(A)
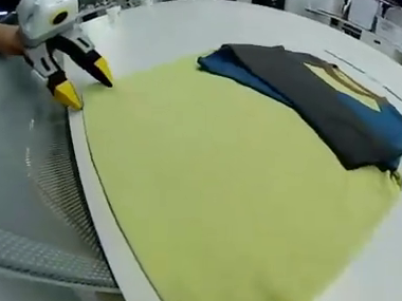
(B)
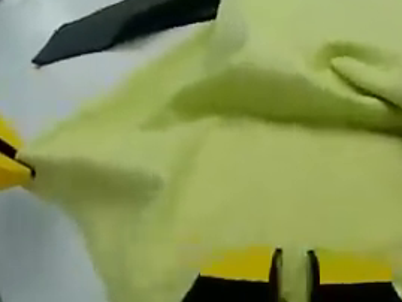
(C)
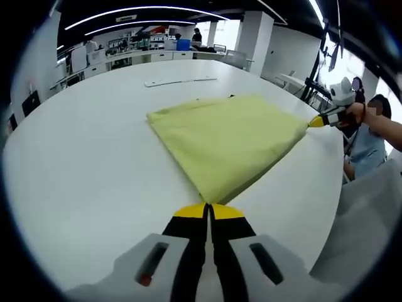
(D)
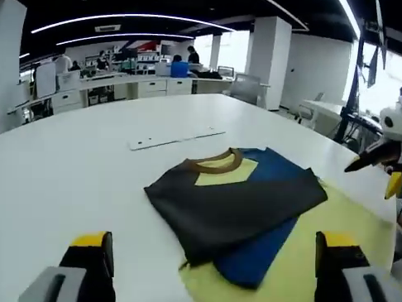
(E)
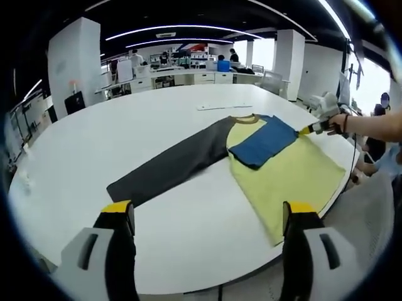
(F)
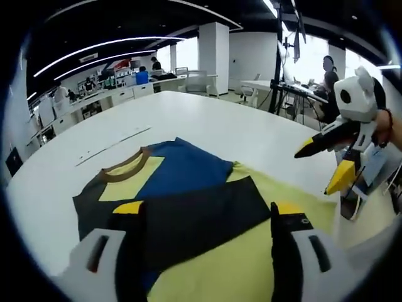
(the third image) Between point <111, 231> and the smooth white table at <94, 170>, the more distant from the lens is the smooth white table at <94, 170>.
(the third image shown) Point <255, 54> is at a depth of 329.6 centimeters.
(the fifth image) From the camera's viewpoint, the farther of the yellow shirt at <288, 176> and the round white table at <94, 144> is the round white table.
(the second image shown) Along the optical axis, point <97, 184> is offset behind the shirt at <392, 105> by 5.7 centimeters.
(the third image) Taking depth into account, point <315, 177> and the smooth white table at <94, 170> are 37.5 centimeters apart.
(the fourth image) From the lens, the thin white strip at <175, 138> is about 47.7 centimeters away.
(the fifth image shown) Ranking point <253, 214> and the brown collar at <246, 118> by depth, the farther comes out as the brown collar at <246, 118>.
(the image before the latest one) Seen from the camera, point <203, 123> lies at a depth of 47.3 centimeters.
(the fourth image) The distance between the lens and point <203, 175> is 32.9 centimeters.
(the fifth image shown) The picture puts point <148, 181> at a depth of 25.9 centimeters.
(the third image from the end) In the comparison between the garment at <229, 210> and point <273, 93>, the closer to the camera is the garment at <229, 210>.
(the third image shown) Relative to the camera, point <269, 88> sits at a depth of 58.0 centimeters.
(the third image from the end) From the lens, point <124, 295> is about 12.6 centimeters away.
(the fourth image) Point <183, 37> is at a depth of 636.2 centimeters.
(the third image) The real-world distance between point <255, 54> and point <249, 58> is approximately 26.5 centimeters.
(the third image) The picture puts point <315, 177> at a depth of 18.7 centimeters.
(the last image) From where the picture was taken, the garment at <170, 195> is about 20.2 centimeters away.
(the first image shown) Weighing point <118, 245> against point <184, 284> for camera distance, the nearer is point <184, 284>.
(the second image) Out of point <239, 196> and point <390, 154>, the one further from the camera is point <239, 196>.
